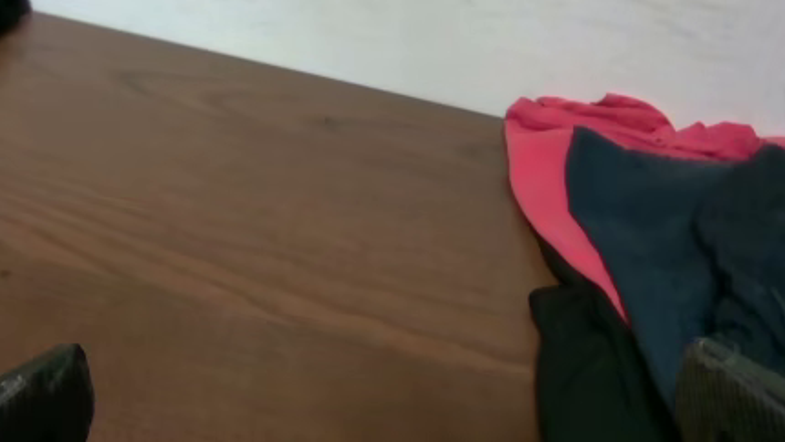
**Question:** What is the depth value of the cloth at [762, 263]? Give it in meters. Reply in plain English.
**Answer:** About 0.341m.

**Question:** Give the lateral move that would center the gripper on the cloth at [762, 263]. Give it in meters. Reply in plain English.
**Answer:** Close to 0.221m to the right.

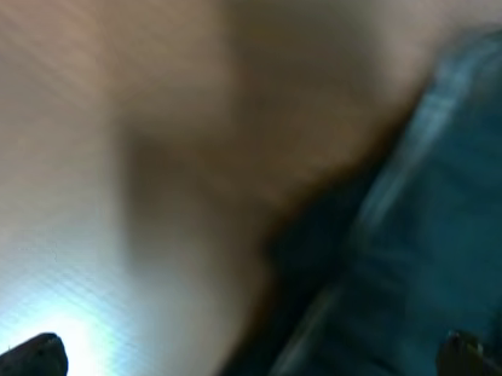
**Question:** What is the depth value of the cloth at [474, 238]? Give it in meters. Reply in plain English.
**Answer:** About 0.249m.

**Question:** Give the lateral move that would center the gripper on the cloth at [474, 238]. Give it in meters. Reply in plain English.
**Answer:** Close to 0.141m to the right.

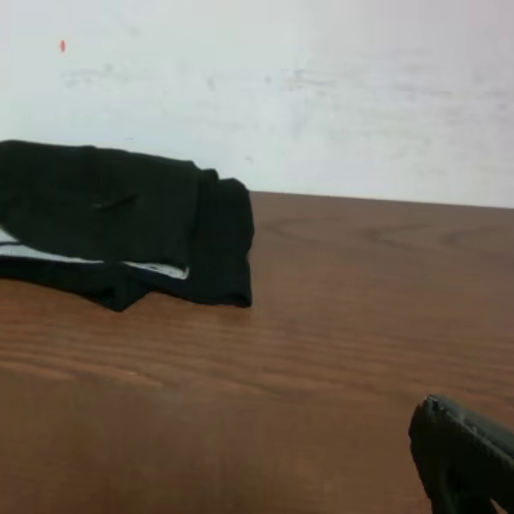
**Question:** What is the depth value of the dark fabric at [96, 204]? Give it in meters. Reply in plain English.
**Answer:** About 0.479m.

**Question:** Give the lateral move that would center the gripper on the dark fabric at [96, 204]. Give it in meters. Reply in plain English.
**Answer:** Close to 0.105m to the left.

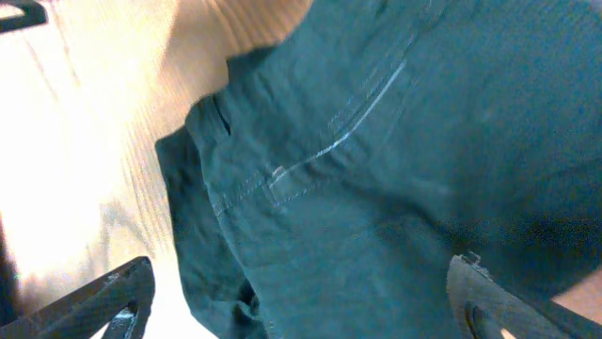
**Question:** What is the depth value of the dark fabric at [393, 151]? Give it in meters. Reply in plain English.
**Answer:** About 0.207m.

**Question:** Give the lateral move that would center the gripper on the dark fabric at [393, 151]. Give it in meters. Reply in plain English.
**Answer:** Close to 0.064m to the right.

